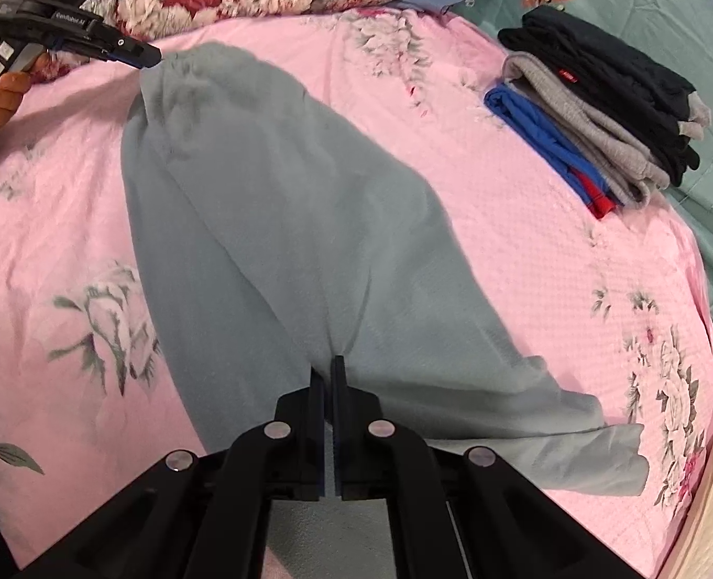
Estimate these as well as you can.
what is distance of the spot at pixel (547, 414) to the camera
In mm, please. The depth is 164 mm.
Along the viewing direction, how far away is the spot at pixel (429, 177) in mm? Roughly 251 mm from the viewpoint.
Work out whether the spot at pixel (184, 386) or the spot at pixel (523, 341) is the more distant one. Looks like the spot at pixel (523, 341).
which one closer to camera, the spot at pixel (443, 55) or the spot at pixel (287, 45)? That's the spot at pixel (287, 45).
